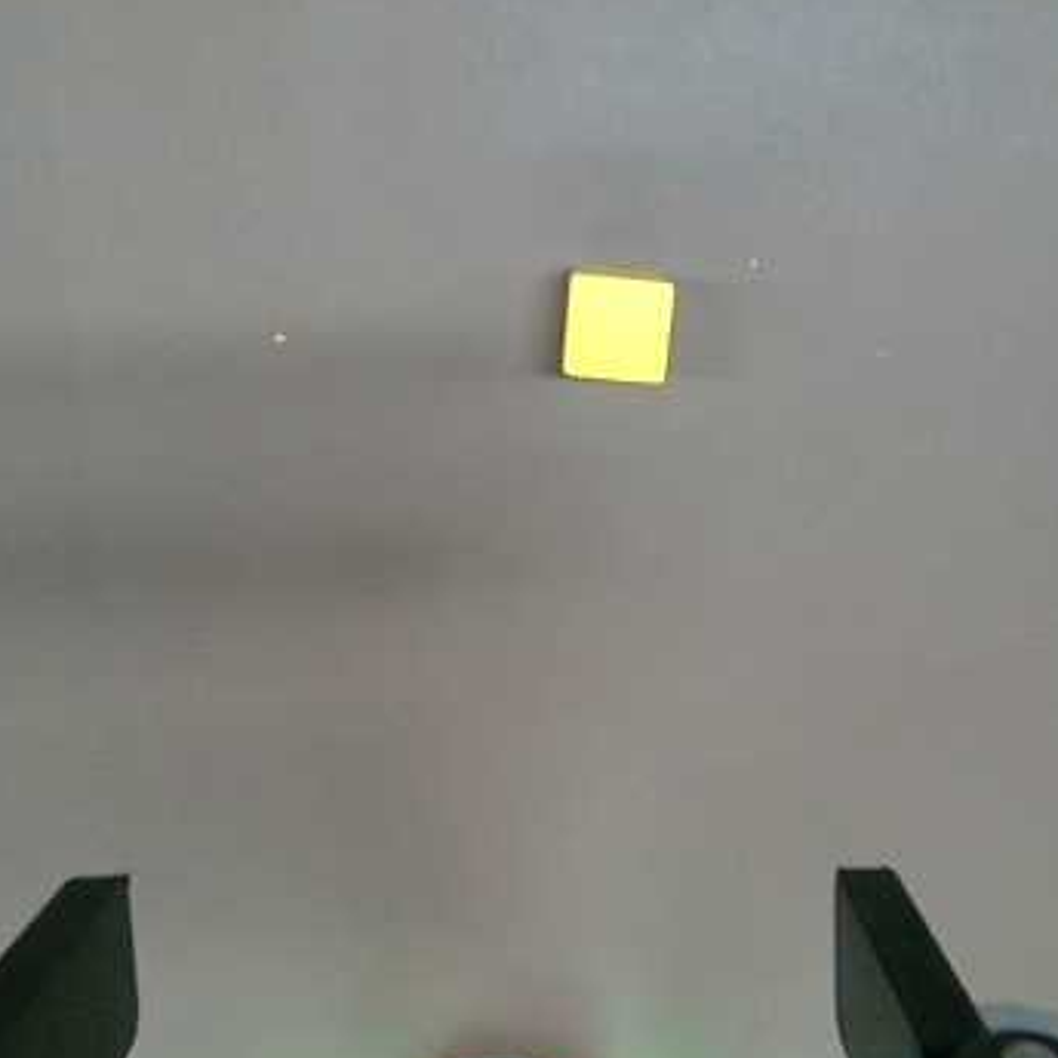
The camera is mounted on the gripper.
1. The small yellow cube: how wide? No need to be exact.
5 centimeters.
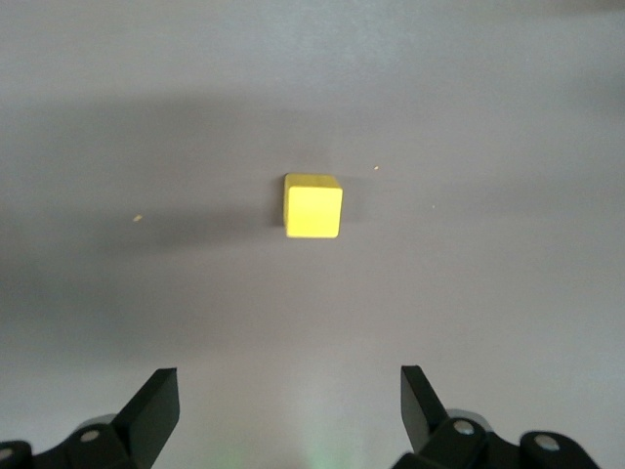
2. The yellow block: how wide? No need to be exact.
5 centimeters.
